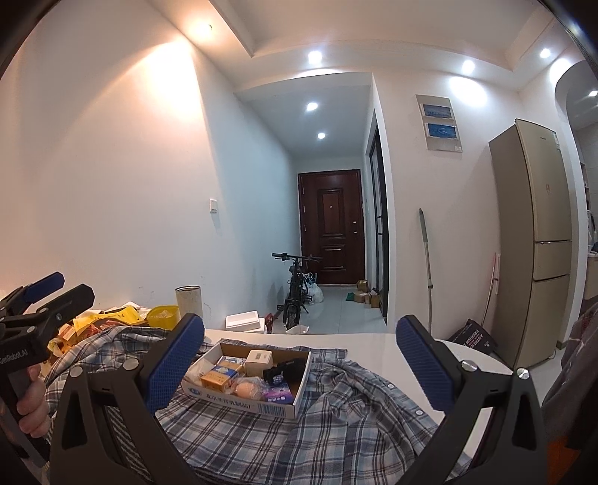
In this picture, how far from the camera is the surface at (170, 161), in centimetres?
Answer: It's about 107.2 cm away.
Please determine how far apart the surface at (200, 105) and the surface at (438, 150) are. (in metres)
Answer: About 1.747 m.
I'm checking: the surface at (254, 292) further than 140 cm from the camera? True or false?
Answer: True.
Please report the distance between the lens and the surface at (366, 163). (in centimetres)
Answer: 329.5 cm.
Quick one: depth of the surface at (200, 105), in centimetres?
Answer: About 126.2 cm from the camera.
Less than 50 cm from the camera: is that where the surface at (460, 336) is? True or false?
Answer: False.
